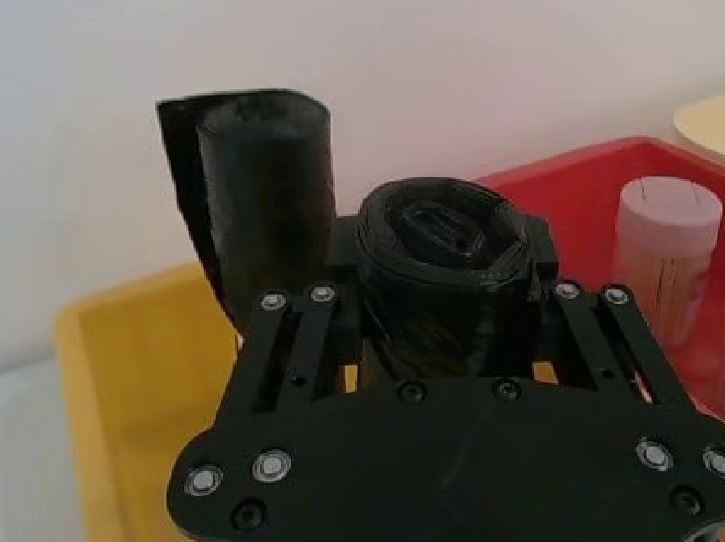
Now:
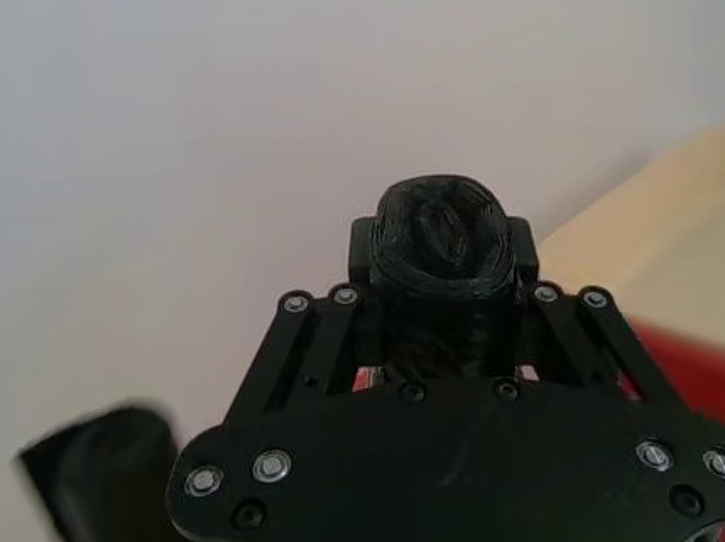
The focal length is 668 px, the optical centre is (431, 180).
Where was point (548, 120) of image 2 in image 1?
[665, 3]
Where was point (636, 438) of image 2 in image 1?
on the gripper
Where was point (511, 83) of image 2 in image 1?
out of view
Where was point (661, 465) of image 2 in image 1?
on the gripper
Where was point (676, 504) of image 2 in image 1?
on the gripper
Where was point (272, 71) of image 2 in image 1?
out of view
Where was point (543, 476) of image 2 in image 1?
on the gripper
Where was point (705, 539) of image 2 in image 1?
on the gripper
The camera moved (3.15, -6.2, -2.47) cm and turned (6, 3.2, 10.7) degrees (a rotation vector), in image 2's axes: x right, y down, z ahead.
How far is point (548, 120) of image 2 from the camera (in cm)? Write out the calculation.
Match in image 1: (665, 3)
Lens distortion: small
Corrected for the turn = (665, 3) rotated by (-6, -3.2, -10.7) degrees = (590, 43)
Disparity in y = 43 − 120 = -77 px
Pixels from centre = 43 − 180 = -137 px
Depth = (focal length × move down − pixels from centre × move ahead) / disparity = (668 × (-6.2) − (-137) × (-2.47)) / (-77) = (-4141.6 − 338.39) / (-77) = -4479.99 / (-77) = 58.2 cm
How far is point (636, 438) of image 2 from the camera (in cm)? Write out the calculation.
Match in image 1: it moves with the camera, so can't triangulate
Depth ≈ 11.0 cm
